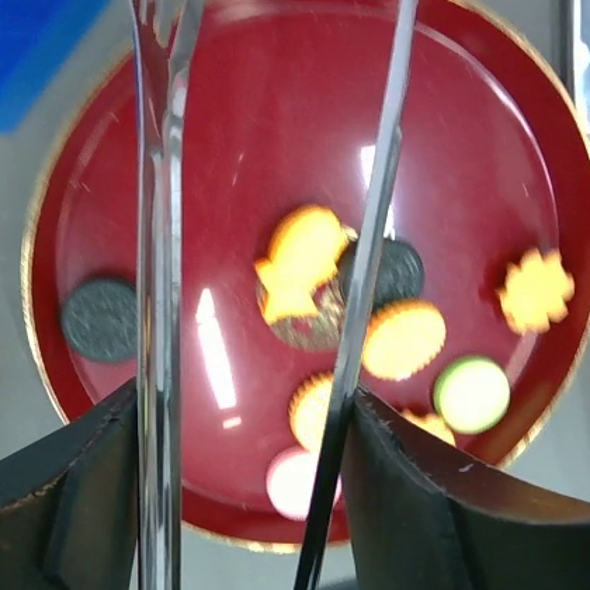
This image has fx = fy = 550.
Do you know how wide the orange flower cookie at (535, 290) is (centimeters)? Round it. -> 4 centimeters
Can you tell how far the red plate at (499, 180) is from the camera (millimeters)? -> 296 millimeters
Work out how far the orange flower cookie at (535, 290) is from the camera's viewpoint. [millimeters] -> 301 millimeters
